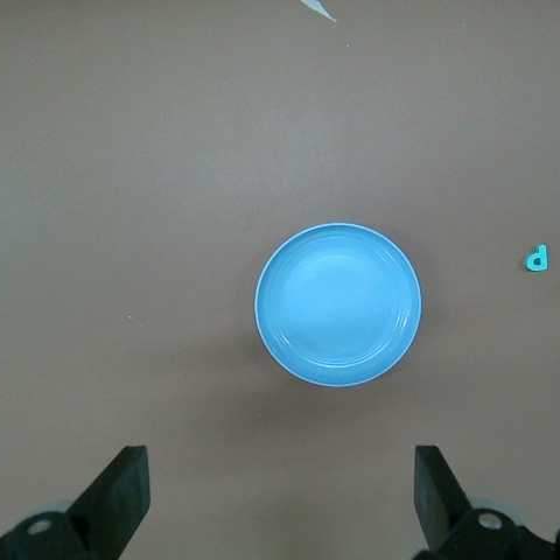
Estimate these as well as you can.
* **distance from fingertips to the blue plate located at (337, 306):** 40 centimeters
